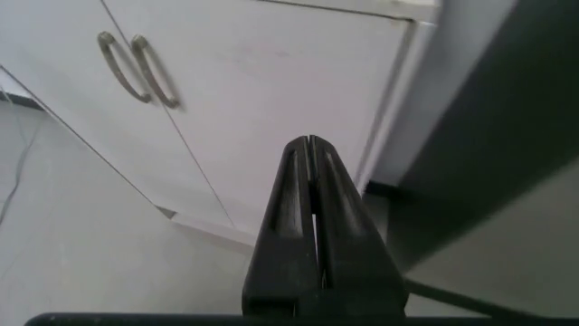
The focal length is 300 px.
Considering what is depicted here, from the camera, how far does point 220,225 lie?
96.2cm

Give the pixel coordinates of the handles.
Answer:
(152, 71)

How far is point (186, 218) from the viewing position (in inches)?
39.18
